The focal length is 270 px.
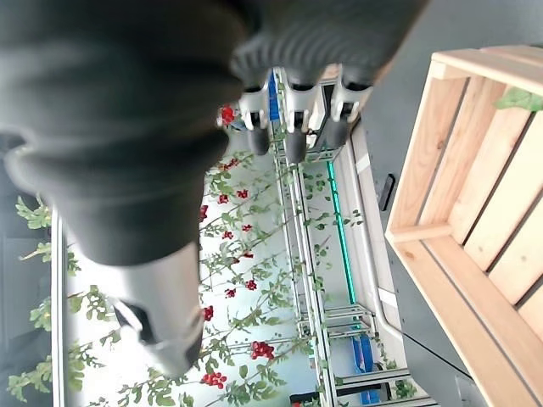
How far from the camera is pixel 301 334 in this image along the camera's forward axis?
44.14 inches

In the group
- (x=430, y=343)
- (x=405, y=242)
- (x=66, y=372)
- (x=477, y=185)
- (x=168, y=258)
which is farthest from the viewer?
(x=66, y=372)

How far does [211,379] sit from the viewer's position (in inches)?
40.41

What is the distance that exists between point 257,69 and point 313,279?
106.9cm

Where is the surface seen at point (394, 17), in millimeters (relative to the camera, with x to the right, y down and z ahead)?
(36, -53, 71)

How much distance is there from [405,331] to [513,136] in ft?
2.34

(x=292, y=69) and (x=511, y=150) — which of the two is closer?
(x=292, y=69)

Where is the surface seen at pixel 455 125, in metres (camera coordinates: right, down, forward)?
(0.229, -0.106, 0.312)

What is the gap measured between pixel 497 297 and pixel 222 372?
0.97m

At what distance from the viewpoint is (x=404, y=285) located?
31.17 inches

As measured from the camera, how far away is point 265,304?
1.14 meters

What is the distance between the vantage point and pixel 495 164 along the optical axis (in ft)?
1.04

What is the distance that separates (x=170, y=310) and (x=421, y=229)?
1.490 feet

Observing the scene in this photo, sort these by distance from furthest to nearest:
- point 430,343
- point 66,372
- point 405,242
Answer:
point 66,372, point 430,343, point 405,242

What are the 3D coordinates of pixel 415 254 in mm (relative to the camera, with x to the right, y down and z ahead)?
(241, 61, 413)

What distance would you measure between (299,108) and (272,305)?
3.565ft

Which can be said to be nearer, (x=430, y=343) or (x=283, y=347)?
(x=430, y=343)

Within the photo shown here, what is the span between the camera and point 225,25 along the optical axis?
0.05 m

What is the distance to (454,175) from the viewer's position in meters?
0.36

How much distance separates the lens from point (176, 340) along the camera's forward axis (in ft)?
0.28

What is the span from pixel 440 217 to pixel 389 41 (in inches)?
16.87

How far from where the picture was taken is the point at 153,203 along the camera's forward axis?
2.40 inches
